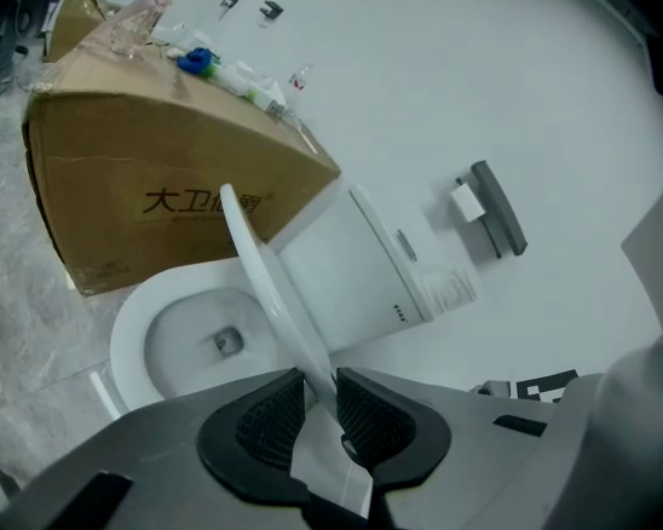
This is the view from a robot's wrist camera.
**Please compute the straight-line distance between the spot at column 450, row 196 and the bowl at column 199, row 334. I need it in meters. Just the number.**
0.848

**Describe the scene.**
A gripper with black fingertips is at the raised seat or lid of a white toilet, seen at a tilted angle. A large cardboard box with bottles and other items on top stands beside the toilet. A toilet paper holder is mounted on the white wall, and the floor is grey.

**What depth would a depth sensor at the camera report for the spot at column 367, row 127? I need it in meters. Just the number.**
0.603

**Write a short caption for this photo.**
A gripper reaches for the raised part of a toilet in a bathroom.

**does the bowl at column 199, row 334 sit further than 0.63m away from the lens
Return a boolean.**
False

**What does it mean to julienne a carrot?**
Cut it into thin matchsticks

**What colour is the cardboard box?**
Brown

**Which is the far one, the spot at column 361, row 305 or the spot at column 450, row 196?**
spot at column 450, row 196

